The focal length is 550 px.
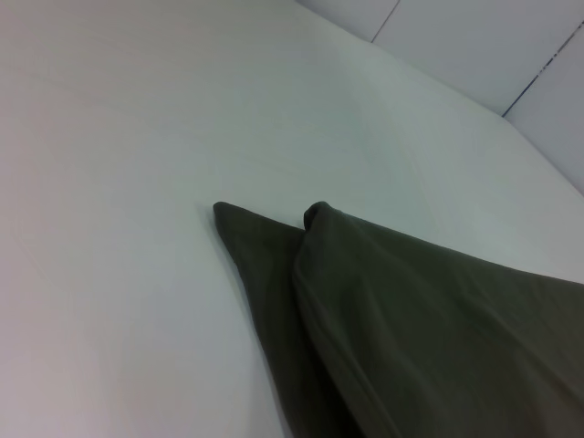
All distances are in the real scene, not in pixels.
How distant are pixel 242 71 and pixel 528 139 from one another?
2.682ft

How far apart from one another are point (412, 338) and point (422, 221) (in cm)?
17.9

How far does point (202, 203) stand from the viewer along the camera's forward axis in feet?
1.05

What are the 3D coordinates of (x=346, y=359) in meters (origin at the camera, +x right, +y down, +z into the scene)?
(0.030, 0.068, 0.277)

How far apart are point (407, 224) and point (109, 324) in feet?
0.98

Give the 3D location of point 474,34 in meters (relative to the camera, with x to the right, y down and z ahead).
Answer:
(0.351, -0.353, 1.047)

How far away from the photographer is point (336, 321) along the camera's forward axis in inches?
11.74

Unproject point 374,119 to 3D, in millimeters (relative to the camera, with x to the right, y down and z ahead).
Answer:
(103, -120, 650)

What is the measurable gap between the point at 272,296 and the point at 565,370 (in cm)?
25.6

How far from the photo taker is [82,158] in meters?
0.29

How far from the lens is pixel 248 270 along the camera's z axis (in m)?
0.29

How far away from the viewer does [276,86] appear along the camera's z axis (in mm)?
549

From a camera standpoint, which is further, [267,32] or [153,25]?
[267,32]

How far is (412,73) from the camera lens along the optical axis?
1.01m

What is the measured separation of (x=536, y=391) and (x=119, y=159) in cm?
29.7

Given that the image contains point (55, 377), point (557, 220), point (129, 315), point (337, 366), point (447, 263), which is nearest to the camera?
point (55, 377)

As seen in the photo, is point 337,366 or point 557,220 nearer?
point 337,366

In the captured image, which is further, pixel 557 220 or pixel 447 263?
pixel 557 220

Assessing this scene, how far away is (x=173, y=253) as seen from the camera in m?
0.27

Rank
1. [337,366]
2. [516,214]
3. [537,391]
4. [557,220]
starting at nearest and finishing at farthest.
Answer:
[337,366]
[537,391]
[516,214]
[557,220]

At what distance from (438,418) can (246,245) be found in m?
0.13

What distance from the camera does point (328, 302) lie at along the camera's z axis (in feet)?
1.00

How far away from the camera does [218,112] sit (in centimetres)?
42.8
